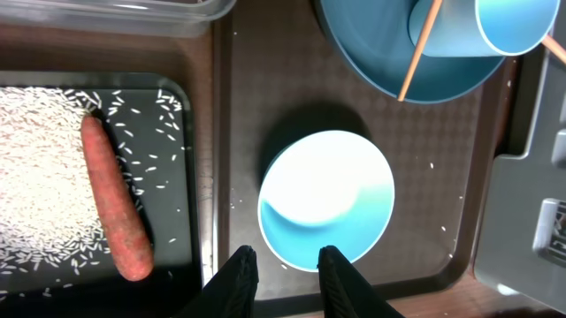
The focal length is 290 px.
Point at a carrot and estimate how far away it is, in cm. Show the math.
Position in the image: (128, 242)
Edges: (86, 117), (140, 279)
Size in pixels = √((140 − 86)² + (279 − 117)²) = 171 px
Actual size ≈ 13.0 cm
Depth = focal length × actual size ÷ size in pixels = 290 × 13.0 ÷ 171 = 22.0 cm
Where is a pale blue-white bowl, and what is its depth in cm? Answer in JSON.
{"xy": [327, 193], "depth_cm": 27.8}
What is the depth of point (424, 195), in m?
0.317
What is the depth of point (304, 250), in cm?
25.4
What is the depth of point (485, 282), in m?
0.353
